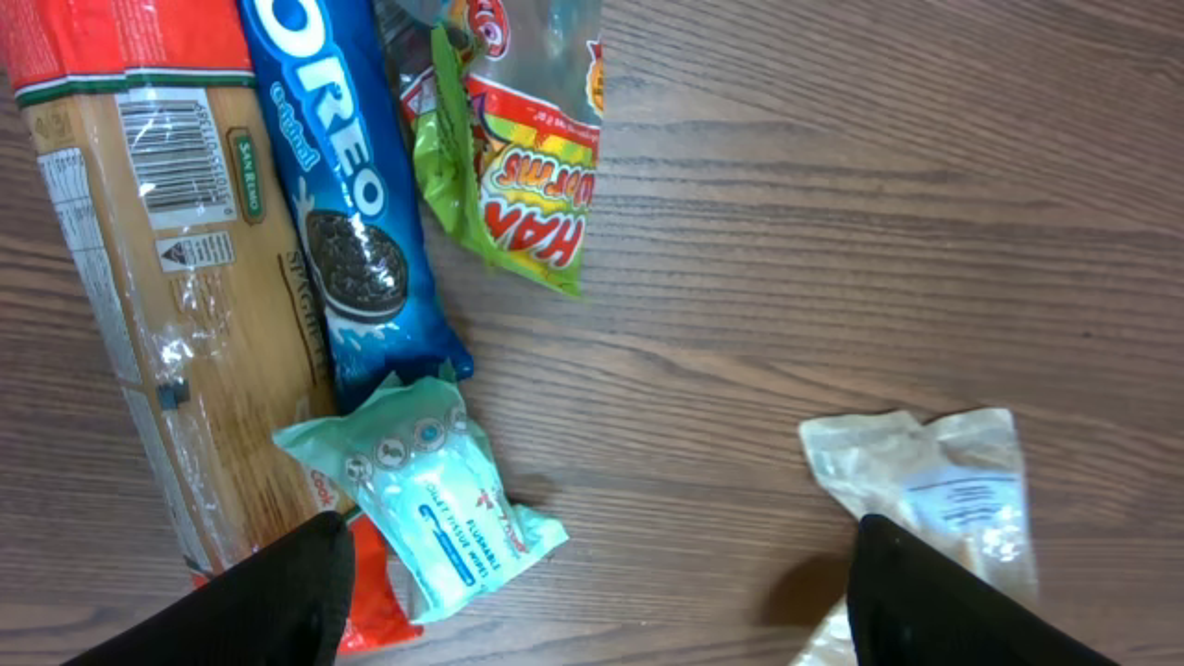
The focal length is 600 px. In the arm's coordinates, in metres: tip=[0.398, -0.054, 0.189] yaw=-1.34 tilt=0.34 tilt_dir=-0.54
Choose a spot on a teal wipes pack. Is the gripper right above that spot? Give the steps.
Teal wipes pack: pixel (404, 454)
Spot straight below the gripper: (491, 318)
Gap right in the picture: about -0.040 m
Gap up in the picture: about -0.043 m
Picture right, in the arm's axes = (cos(yaw), sin(yaw)) = (cos(-1.34), sin(-1.34)) = (0.229, -0.973)
Picture up, in the arm's axes = (-sin(yaw), cos(yaw)) = (0.973, 0.229)
Move = gap right * picture right + gap up * picture up = -0.040 * (0.229, -0.973) + (-0.043) * (0.973, 0.229) = (-0.051, 0.029) m
New position = tip + move = (0.398, -0.054) + (-0.051, 0.029) = (0.347, -0.025) m
Length of the move = sqrt((-0.051)^2 + 0.029^2) = 0.059 m
Lined up (within 0.02 m)? 0.059 >= 0.02, so no
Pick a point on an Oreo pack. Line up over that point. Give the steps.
Oreo pack: pixel (343, 160)
Spot straight below the gripper: (491, 318)
Gap right in the picture: about -0.056 m
Gap up in the picture: about 0.069 m
Picture right, in the arm's axes = (cos(yaw), sin(yaw)) = (cos(-1.34), sin(-1.34)) = (0.229, -0.973)
Picture up, in the arm's axes = (-sin(yaw), cos(yaw)) = (0.973, 0.229)
Move = gap right * picture right + gap up * picture up = -0.056 * (0.229, -0.973) + 0.069 * (0.973, 0.229) = (0.054, 0.070) m
New position = tip + move = (0.398, -0.054) + (0.054, 0.070) = (0.452, 0.016) m
Length of the move = sqrt(0.054^2 + 0.070^2) = 0.088 m
Lined up to begin with (within 0.02 m)? 0.088 >= 0.02, so no
